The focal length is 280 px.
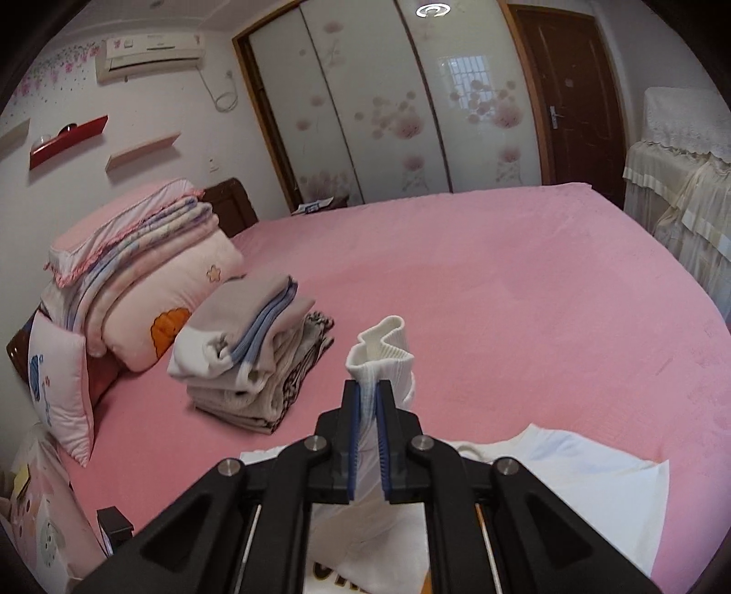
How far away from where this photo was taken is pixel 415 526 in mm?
231

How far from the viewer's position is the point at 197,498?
0.168 feet

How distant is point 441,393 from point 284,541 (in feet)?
1.184

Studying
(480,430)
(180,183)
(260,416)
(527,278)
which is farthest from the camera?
(180,183)

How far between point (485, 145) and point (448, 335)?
1737mm

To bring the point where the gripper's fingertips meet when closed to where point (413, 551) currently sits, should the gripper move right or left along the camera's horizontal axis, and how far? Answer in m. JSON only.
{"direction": "right", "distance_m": 0.047}

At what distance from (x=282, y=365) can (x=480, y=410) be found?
311mm

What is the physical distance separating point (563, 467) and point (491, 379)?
17.1 centimetres

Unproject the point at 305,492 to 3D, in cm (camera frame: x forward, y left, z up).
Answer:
(6.2, 1.6, -4.7)

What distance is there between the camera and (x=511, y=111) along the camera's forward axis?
4.266 feet

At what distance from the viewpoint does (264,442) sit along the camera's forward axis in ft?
1.280

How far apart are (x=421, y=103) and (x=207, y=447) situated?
6.934 feet

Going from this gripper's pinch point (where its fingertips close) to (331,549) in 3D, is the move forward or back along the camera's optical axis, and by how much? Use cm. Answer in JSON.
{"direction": "forward", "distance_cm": 9.7}

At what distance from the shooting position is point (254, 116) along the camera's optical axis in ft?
5.898

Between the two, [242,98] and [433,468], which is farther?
[242,98]

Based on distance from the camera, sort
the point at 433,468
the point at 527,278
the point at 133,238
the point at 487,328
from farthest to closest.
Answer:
the point at 133,238 > the point at 527,278 > the point at 487,328 > the point at 433,468

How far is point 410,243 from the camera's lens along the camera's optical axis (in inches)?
33.36

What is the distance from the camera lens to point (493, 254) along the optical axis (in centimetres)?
65.4

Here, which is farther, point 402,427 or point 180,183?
point 180,183

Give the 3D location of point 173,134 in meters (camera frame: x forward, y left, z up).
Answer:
(1.089, 1.135, 1.064)

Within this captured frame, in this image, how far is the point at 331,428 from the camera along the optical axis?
93 millimetres

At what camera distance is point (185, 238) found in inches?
30.74

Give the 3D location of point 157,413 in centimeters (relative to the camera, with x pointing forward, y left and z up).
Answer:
(49.1, 49.0, -23.2)

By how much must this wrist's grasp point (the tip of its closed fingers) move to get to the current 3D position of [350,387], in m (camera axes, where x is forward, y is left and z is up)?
(-0.013, 0.008, 0.005)

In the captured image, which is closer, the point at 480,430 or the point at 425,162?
the point at 480,430

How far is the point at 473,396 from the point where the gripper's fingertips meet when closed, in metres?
0.280

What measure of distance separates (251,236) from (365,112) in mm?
1224
